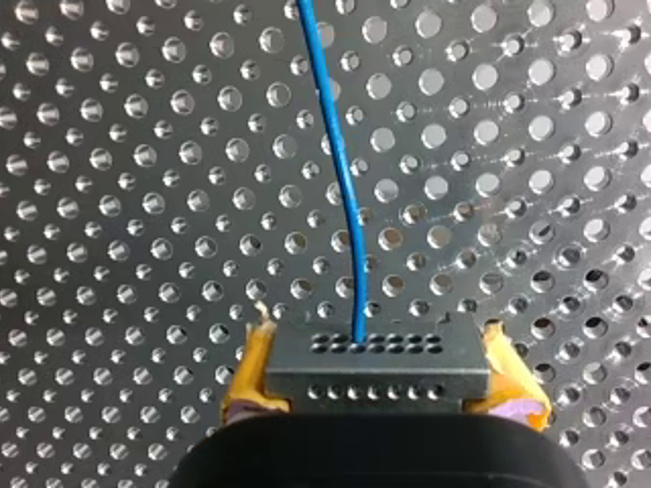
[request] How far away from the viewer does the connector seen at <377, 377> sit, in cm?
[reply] 10.9
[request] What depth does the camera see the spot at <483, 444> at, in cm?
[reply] 7.8
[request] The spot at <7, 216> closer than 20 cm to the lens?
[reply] No
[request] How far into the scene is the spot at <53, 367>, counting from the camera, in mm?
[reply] 301
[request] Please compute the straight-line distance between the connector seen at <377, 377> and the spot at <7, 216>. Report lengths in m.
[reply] 0.235
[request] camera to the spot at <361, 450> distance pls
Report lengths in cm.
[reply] 7.8
